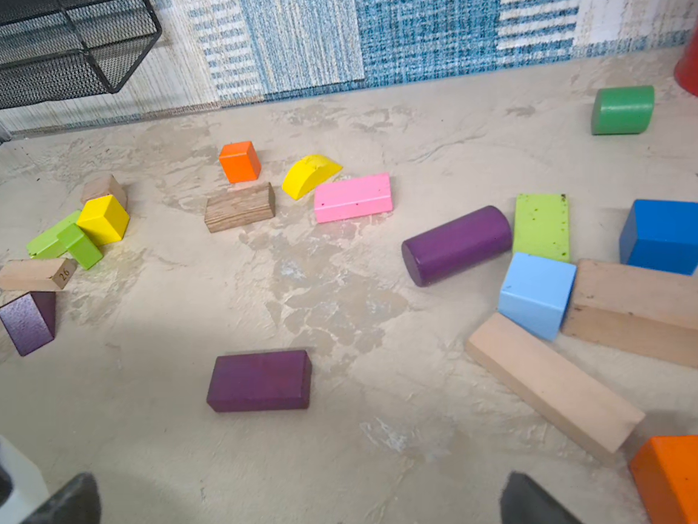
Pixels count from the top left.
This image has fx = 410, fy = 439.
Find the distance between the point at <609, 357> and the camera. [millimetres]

227

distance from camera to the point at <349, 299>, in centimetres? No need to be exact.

28

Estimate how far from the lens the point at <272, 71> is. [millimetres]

504

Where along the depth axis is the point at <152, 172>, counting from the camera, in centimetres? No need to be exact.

44

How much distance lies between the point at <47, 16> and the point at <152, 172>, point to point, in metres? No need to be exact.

0.26

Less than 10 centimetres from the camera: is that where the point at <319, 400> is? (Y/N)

N

